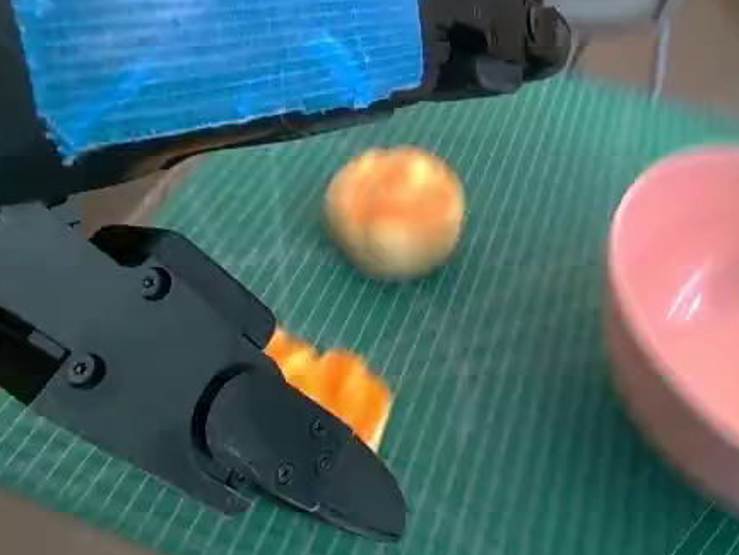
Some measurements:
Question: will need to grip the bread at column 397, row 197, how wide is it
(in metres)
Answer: Approx. 0.078 metres.

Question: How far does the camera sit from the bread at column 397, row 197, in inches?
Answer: Approx. 14.3 inches.

